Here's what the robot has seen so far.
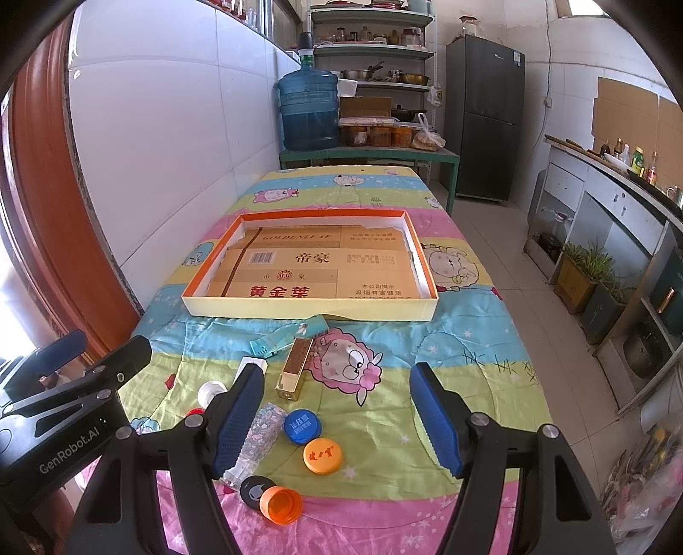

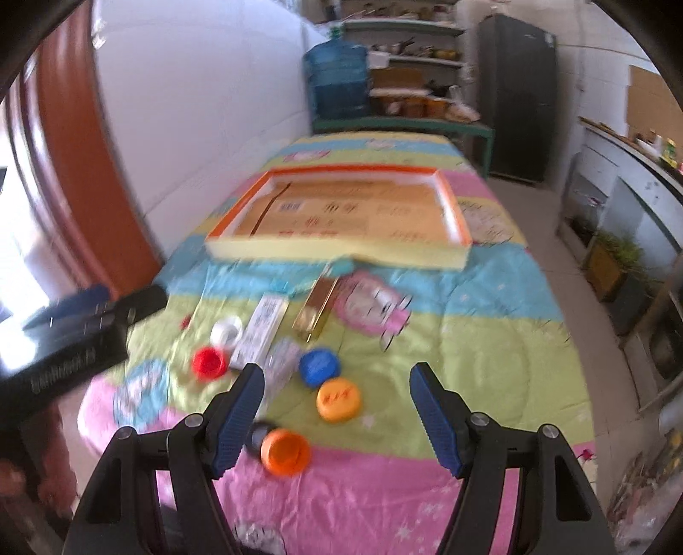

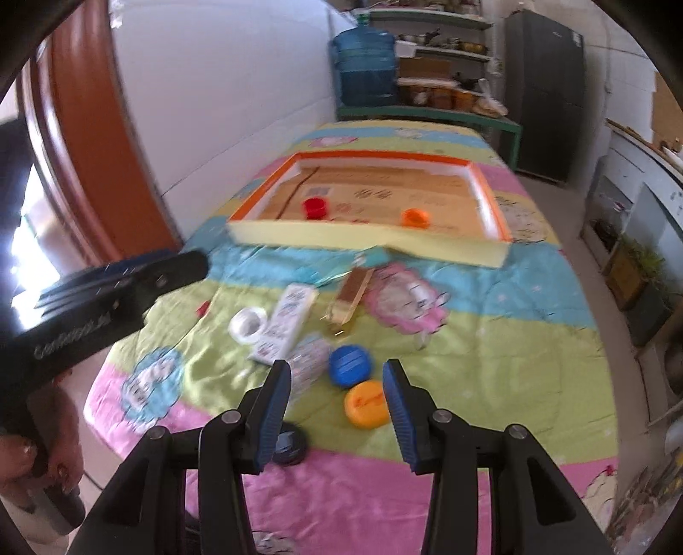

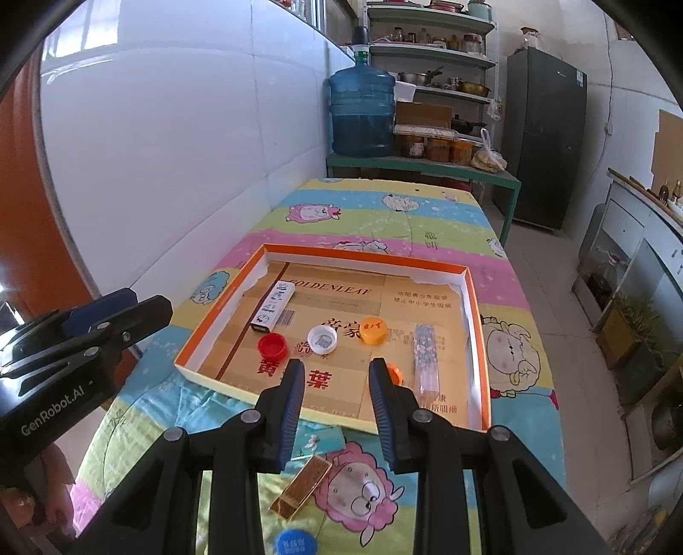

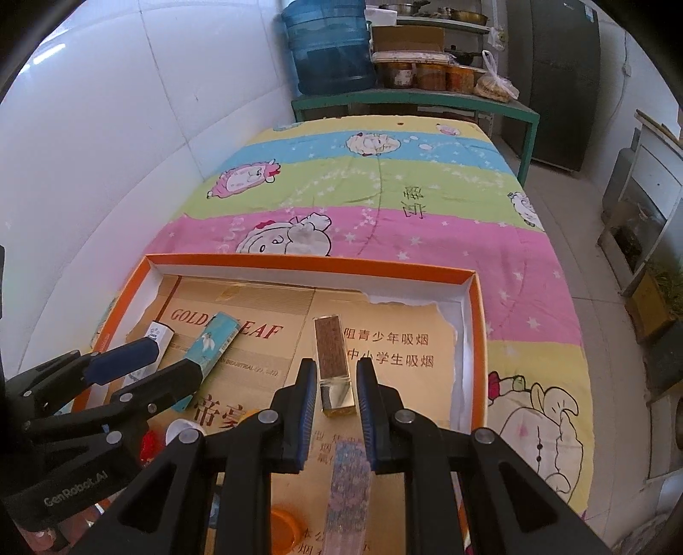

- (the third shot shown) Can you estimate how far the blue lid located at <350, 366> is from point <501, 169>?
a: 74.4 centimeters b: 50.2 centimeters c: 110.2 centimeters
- b
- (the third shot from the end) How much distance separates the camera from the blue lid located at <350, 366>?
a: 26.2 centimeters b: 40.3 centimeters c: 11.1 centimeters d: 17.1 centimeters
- d
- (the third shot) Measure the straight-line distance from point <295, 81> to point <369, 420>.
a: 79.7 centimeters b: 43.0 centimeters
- a
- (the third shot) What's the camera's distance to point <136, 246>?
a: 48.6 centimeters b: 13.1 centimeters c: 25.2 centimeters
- c
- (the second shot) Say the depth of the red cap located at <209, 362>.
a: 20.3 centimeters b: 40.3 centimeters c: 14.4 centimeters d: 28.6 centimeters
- a
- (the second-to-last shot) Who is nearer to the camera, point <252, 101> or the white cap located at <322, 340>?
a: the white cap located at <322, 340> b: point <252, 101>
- a
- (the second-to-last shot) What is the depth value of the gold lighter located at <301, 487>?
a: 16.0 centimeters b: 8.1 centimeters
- a
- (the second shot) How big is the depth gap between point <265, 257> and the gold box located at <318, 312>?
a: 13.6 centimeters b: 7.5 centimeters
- b
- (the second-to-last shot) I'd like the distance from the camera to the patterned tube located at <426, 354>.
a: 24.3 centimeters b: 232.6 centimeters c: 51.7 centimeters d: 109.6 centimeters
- a
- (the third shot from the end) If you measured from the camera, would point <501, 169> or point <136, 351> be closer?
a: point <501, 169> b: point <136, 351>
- b
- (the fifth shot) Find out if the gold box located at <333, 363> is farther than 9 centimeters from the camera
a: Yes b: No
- a
